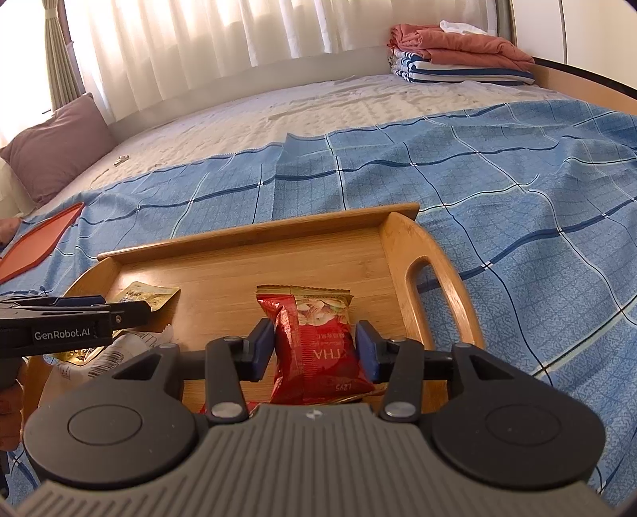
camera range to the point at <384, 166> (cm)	36.2
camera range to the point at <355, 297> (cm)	21.2
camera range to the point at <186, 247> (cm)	28.5
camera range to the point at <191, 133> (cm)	86.7
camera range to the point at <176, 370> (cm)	7.4
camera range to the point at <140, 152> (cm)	87.4
